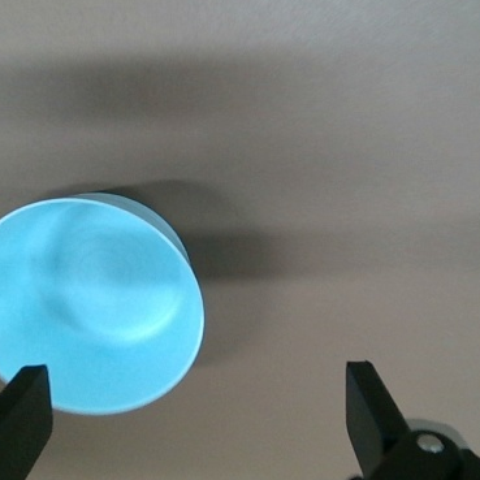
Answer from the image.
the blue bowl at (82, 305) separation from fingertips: 15.0 cm
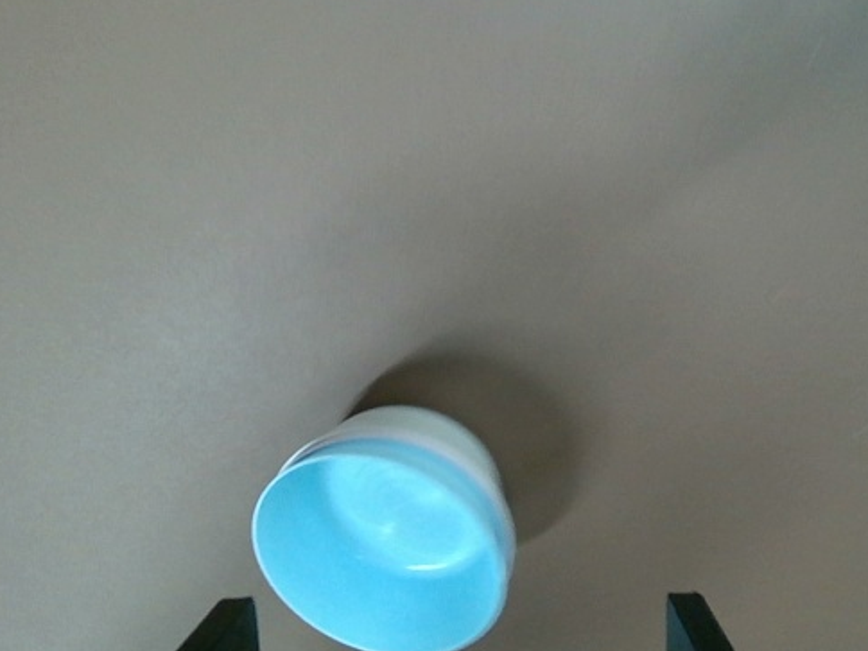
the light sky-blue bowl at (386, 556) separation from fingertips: 18.3 cm
